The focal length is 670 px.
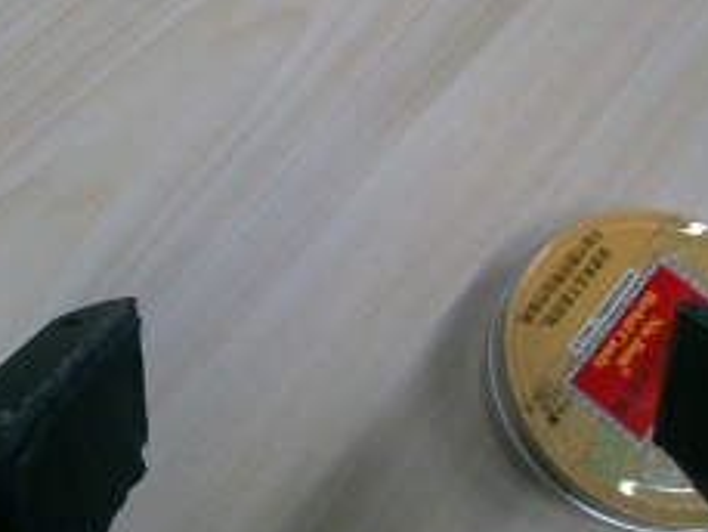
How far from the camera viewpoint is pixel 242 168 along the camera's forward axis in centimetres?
18.4

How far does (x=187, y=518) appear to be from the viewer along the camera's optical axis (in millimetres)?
150

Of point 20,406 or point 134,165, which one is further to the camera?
point 134,165

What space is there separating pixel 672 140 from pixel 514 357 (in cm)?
9.4

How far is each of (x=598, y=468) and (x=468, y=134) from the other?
0.098m

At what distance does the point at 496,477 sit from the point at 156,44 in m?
0.152

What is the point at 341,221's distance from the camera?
0.179m

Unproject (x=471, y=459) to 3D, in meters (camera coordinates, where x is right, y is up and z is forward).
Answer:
(0.028, -0.046, 0.158)

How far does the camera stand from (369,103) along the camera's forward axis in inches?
7.62

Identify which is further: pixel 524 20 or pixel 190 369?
pixel 524 20

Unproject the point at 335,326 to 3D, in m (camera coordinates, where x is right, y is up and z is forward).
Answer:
(-0.005, -0.015, 0.168)

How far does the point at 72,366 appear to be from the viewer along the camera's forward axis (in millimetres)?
75

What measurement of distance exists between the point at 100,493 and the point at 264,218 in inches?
4.24

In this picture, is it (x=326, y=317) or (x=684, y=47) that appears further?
(x=684, y=47)

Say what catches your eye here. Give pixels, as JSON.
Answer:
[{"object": "gold tin", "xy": [656, 366]}]

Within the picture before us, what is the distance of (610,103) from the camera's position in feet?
0.650

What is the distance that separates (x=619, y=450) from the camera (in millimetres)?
137

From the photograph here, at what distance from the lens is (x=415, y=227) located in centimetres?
18.0
